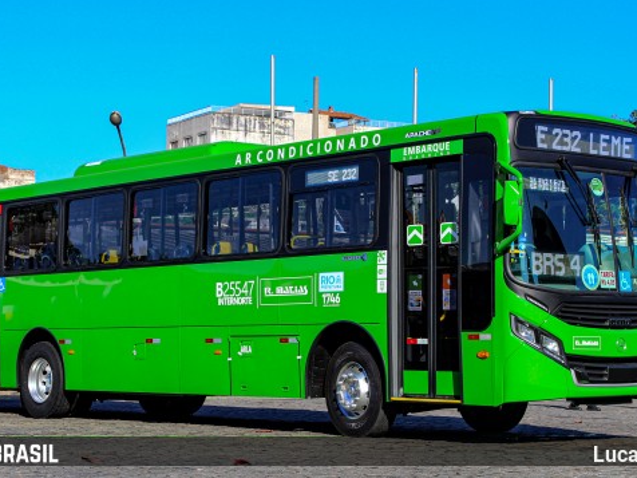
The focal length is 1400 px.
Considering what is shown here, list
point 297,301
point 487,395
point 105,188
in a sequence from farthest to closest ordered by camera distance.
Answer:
point 105,188 > point 297,301 > point 487,395

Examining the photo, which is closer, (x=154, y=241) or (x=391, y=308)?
(x=391, y=308)

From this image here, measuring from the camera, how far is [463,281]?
14503 millimetres

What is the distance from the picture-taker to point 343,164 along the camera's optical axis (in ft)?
53.1

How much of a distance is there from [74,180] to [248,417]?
14.6 ft

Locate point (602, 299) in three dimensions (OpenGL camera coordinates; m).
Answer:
(2.92, -0.62, -14.46)

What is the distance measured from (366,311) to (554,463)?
3743mm

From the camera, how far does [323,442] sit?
15.0 metres

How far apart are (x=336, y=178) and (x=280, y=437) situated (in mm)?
3045

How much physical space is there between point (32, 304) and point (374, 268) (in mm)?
7554

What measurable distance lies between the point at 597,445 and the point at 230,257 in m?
5.30

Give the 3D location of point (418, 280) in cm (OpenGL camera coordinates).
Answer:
(107, -45, -1509)

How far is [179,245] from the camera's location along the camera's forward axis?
1851cm

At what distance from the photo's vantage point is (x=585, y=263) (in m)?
14.5

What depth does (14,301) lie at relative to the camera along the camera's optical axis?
848 inches

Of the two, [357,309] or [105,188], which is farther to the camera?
[105,188]

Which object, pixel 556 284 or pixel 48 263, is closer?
pixel 556 284

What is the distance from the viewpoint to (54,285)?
68.2 ft

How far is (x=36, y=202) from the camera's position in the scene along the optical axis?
2141cm

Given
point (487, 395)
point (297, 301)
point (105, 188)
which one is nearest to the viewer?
point (487, 395)

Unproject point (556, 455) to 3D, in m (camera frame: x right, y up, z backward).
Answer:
(2.25, -2.05, -13.30)

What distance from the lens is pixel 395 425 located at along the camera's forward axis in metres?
18.7

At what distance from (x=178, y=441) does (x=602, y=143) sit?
5.61 m
